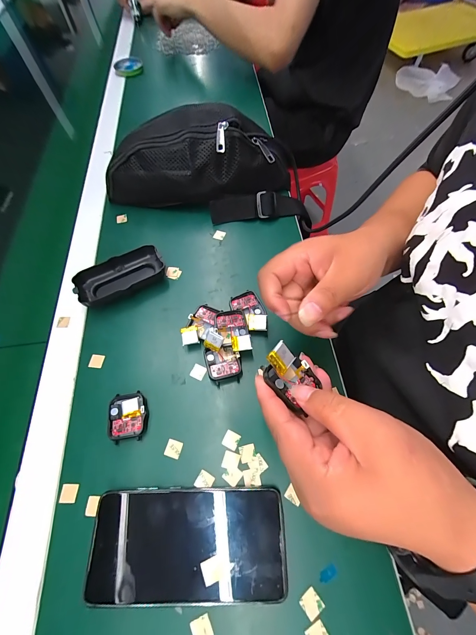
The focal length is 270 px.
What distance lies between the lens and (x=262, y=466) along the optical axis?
0.263m

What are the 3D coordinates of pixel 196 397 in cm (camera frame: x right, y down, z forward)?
(-4.6, 8.8, 29.6)

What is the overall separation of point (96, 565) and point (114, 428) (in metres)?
0.106

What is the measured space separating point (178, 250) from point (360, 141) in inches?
69.82

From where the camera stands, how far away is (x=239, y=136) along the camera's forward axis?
0.364 m

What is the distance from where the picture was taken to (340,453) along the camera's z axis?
6.40 inches

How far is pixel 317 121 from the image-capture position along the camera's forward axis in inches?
28.69

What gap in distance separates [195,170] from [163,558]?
0.434 m

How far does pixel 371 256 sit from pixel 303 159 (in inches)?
28.62

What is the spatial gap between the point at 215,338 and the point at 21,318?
1.357 meters

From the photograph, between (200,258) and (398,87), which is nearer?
(200,258)

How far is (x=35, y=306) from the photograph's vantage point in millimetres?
1264

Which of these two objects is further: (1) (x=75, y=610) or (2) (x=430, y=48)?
(2) (x=430, y=48)

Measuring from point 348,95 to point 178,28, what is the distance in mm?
479

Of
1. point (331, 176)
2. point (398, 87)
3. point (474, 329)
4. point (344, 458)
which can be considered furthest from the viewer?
point (398, 87)

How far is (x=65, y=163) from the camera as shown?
1122 mm

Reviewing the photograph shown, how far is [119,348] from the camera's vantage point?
0.323 metres

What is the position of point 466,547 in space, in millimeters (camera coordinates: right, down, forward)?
(119, 119, 139)

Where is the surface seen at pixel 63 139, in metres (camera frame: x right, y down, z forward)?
(-0.719, -0.731, 1.105)

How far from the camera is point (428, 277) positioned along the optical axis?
0.231m

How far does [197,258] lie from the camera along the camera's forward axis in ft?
1.266

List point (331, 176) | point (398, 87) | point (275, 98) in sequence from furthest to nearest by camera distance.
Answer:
point (398, 87)
point (331, 176)
point (275, 98)

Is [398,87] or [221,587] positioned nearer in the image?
[221,587]
